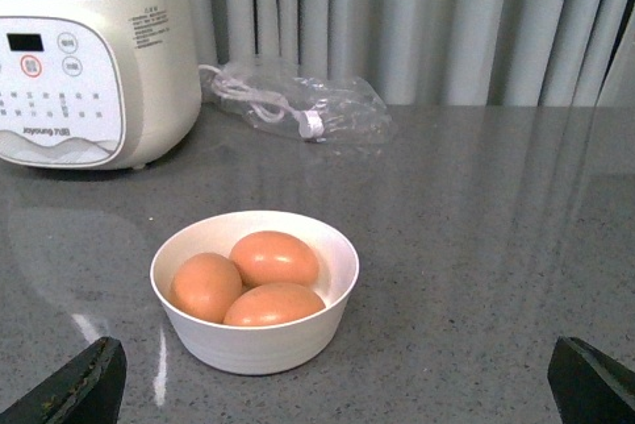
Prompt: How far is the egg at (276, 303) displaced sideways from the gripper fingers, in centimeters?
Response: Left by 1.3cm

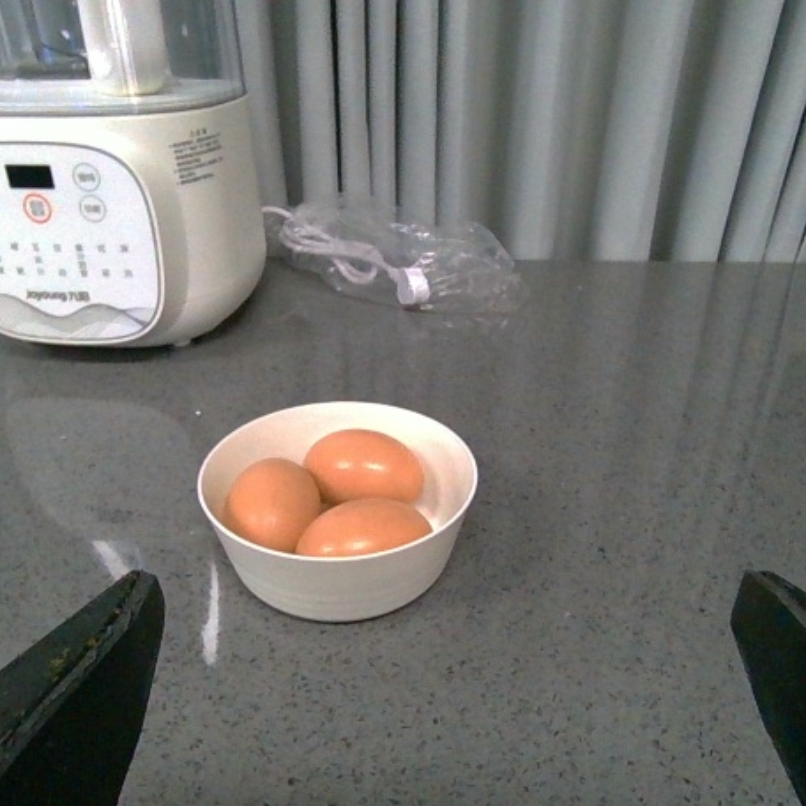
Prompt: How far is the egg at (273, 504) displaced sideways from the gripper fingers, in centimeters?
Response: Left by 5.3cm

